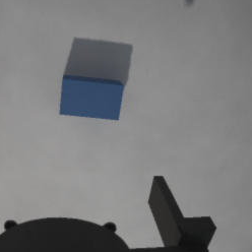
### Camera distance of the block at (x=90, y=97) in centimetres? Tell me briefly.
The block at (x=90, y=97) sits 18.9 centimetres from the camera.

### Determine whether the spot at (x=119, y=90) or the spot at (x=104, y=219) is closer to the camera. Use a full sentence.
In the depth comparison of the spot at (x=119, y=90) and the spot at (x=104, y=219), the closer one is the spot at (x=119, y=90).

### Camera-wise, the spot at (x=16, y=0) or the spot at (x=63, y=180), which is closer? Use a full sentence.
In the depth comparison of the spot at (x=16, y=0) and the spot at (x=63, y=180), the closer one is the spot at (x=16, y=0).

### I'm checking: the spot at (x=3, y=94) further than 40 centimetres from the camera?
no

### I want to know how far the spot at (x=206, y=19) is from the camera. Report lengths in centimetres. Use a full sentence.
From the viewpoint of this photo, the spot at (x=206, y=19) is 20.1 centimetres away.

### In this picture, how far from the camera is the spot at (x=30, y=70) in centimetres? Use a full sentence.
Relative to the camera, the spot at (x=30, y=70) sits at a depth of 19.2 centimetres.

